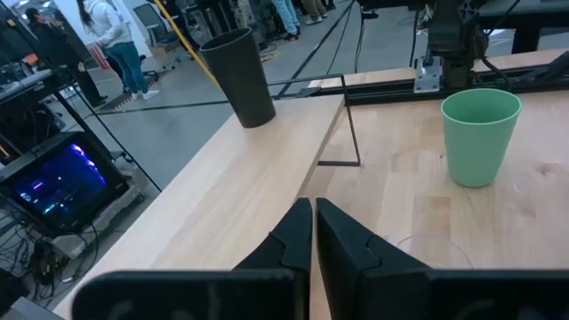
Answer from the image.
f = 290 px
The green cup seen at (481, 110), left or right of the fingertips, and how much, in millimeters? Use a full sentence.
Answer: In the left-right direction, the green cup seen at (481, 110) is displaced from the claw by 256 mm right.
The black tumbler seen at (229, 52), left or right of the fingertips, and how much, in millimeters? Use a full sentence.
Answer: In the left-right direction, the black tumbler seen at (229, 52) is displaced from the claw by 85 mm left.
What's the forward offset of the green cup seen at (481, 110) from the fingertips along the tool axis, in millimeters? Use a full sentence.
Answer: Depth-wise, along the approach, the green cup seen at (481, 110) lies in front of the fingers by 297 mm.
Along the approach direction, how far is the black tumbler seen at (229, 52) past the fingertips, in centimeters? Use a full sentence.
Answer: Projected onto the approach axis, the distance from the fingertips to the black tumbler seen at (229, 52) comes to 30.3 cm.
